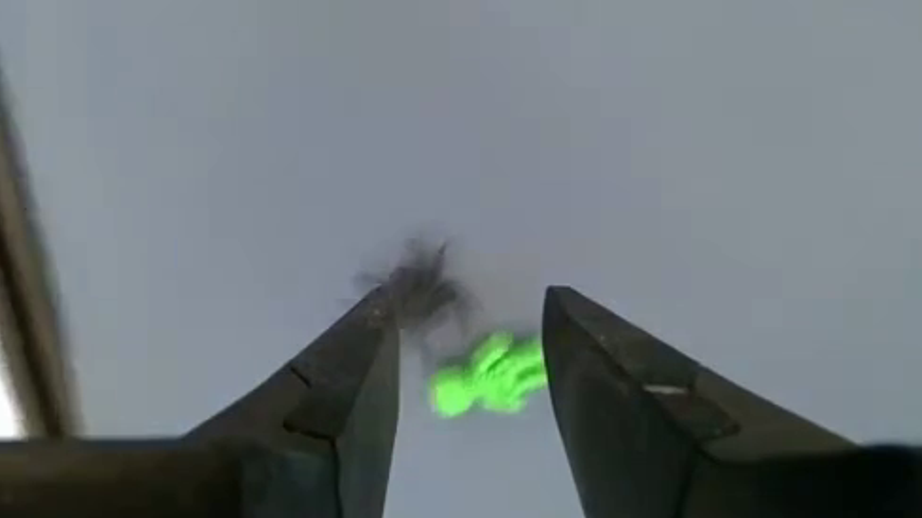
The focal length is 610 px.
the black spider trinket at <418, 276> approach depth from the gripper tips: 6 centimeters
the black spider trinket at <418, 276> lateral displacement from the gripper axis: left by 1 centimeter
